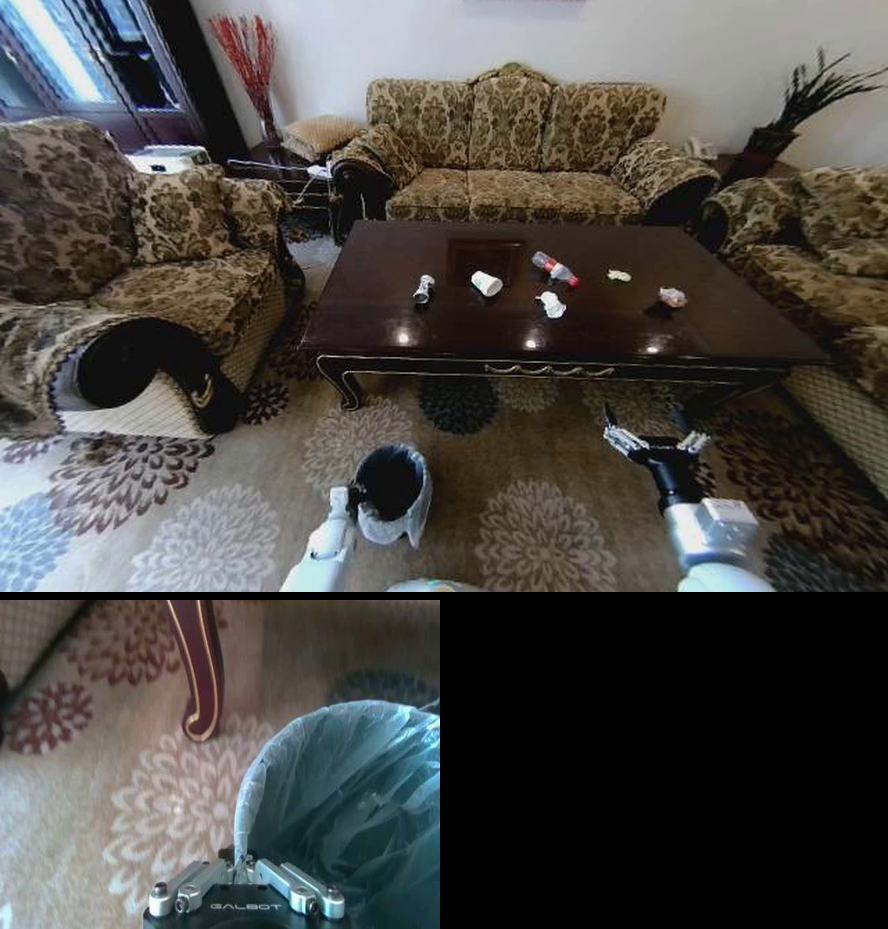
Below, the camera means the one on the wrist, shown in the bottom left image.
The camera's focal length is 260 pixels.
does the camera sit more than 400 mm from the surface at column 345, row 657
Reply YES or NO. YES.
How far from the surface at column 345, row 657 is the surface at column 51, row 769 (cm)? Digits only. 87.4
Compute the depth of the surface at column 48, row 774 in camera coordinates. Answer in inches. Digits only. 24.1
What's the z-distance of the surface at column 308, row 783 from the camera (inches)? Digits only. 9.2
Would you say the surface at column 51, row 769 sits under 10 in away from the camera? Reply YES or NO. NO.
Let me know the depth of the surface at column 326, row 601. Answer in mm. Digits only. 1037
